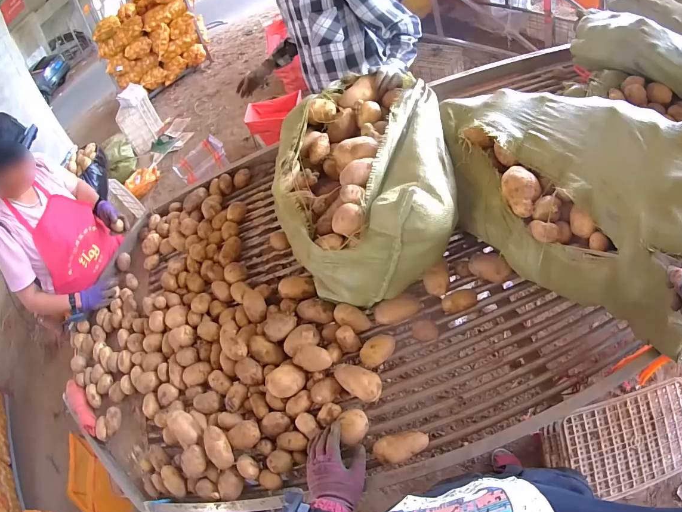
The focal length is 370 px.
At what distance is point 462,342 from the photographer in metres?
0.69

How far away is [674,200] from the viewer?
0.39 metres

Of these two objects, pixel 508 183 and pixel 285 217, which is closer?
pixel 508 183

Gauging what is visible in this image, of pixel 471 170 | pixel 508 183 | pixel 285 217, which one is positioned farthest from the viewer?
pixel 285 217

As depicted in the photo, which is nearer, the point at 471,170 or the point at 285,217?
the point at 471,170

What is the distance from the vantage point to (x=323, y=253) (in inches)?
26.97

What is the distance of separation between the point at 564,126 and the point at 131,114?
385.6cm

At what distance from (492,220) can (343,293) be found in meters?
0.34

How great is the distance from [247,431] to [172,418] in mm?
181

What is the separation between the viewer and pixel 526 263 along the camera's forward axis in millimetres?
606

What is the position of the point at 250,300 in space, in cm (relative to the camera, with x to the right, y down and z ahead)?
(-21.7, 10.5, 85.3)

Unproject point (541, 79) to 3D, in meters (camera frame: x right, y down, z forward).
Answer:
(0.673, -0.611, 1.023)

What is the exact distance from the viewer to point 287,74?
9.762 feet

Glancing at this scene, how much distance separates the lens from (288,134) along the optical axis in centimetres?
88.9

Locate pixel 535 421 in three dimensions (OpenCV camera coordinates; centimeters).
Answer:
(30.9, 29.4, 51.5)

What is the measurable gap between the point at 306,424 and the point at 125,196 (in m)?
2.52

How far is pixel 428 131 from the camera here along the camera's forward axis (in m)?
0.71

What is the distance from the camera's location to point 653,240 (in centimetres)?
40.0

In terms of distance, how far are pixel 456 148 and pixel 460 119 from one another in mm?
83

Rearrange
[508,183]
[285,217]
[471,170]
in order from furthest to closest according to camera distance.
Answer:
[285,217] → [471,170] → [508,183]

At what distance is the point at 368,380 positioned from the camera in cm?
65.4

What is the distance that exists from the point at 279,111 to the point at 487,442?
72.75 inches

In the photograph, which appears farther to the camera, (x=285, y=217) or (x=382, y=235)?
(x=285, y=217)
